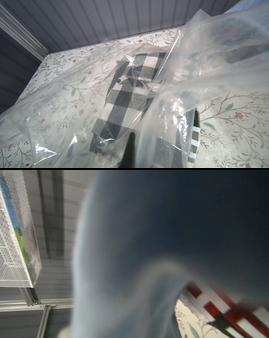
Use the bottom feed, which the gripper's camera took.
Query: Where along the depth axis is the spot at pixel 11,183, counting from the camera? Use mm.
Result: ~221 mm
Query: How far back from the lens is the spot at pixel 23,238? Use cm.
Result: ~30.5 cm
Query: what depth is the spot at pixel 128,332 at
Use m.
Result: ~0.073 m
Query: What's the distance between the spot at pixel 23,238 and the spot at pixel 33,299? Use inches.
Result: ~23.7 in
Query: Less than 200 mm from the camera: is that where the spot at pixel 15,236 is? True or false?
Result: False
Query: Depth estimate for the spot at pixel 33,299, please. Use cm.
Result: ~71.7 cm
